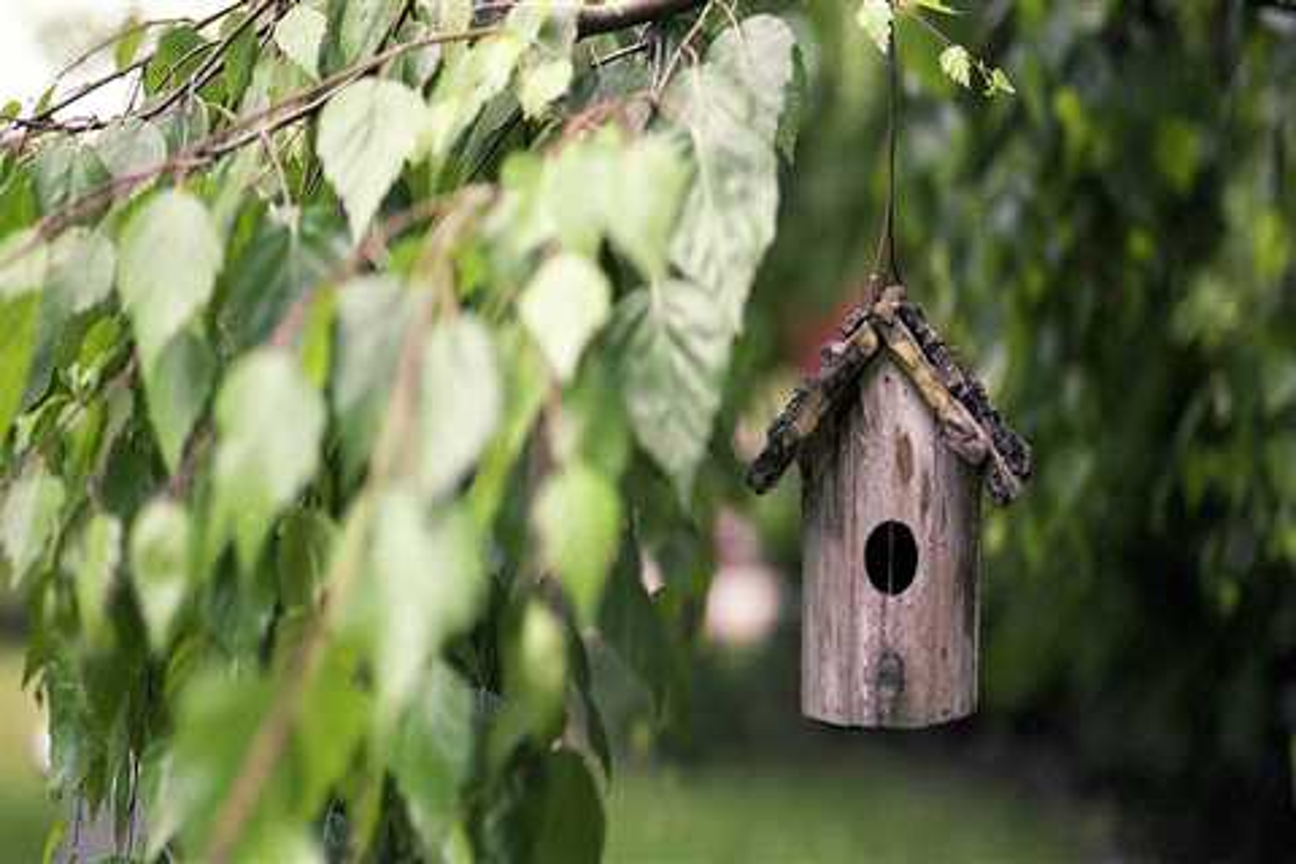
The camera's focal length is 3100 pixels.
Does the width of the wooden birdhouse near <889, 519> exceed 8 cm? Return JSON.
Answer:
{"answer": true}
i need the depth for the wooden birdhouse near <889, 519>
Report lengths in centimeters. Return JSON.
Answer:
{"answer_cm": 154.9}
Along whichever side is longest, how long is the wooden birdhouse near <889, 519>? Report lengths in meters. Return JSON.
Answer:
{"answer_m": 0.220}
